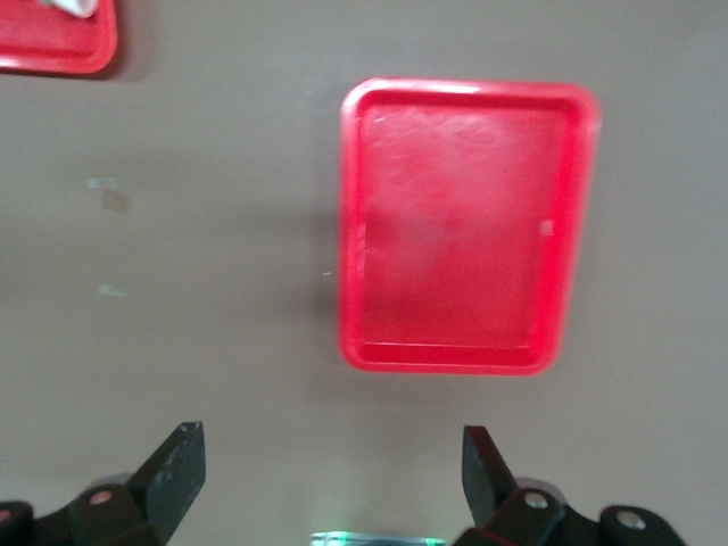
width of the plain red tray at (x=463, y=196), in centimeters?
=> 26.4
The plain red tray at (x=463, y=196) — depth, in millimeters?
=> 502
